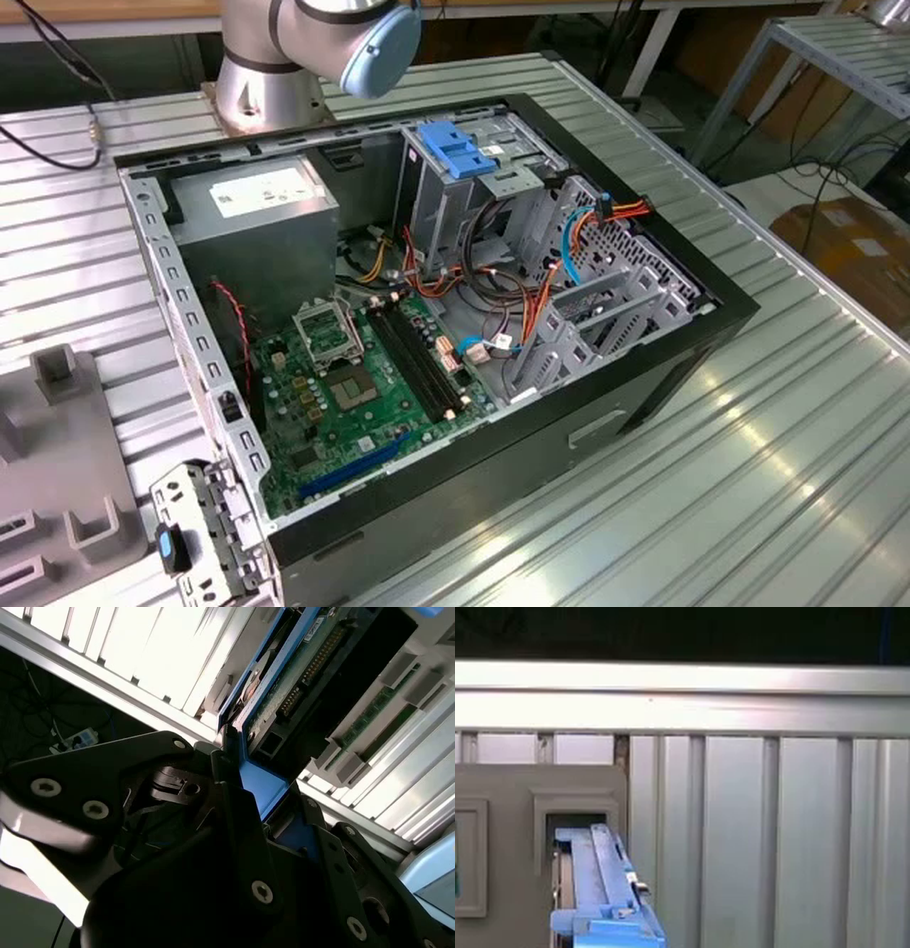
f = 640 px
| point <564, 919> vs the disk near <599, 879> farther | disk near <599, 879> |
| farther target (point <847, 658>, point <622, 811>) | point <847, 658> |
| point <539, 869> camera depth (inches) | 12.6 |
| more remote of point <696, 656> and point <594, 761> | point <696, 656> |
